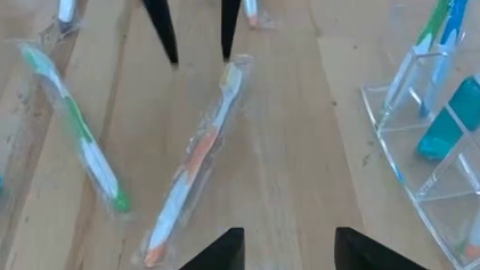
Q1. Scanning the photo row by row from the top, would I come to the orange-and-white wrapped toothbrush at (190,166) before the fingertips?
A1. Yes.

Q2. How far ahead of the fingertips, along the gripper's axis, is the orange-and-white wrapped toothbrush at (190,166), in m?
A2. Approximately 0.164 m.

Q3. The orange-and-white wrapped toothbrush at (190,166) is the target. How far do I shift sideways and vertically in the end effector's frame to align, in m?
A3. Left 0.058 m and down 0.033 m.

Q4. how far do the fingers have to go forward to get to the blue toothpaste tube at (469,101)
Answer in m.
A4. Approximately 0.146 m.

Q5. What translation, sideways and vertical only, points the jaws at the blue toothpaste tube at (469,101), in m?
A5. Right 0.130 m and up 0.019 m.

